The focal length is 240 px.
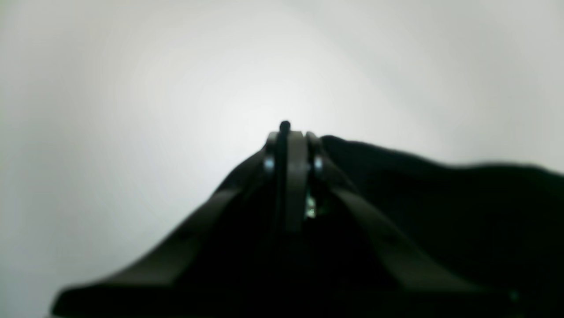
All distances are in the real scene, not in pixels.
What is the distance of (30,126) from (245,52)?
0.122 meters

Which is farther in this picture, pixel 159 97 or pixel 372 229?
pixel 159 97

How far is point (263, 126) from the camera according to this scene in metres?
0.133

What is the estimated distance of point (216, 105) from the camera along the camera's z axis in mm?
132

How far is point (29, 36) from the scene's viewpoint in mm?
125

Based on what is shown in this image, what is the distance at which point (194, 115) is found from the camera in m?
0.132

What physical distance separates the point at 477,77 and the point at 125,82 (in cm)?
20.3

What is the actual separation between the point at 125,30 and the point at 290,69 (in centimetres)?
9.3

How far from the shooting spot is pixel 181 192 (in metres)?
0.131

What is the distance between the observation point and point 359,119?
13.6 cm

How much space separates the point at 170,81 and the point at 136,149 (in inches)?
1.64

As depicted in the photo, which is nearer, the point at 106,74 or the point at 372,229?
the point at 372,229

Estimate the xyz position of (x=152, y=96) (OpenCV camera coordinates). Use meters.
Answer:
(-0.073, -0.035, 0.131)

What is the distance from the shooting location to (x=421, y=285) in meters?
0.050

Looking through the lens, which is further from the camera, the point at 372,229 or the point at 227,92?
the point at 227,92

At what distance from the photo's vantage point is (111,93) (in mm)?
130

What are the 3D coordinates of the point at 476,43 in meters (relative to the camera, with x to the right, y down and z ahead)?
(0.115, -0.071, 0.143)

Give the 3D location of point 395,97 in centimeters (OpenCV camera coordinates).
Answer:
(6.2, -3.6, 13.7)

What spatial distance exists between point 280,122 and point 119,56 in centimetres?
9.5

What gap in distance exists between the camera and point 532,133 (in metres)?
0.142

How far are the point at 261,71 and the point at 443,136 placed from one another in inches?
4.35
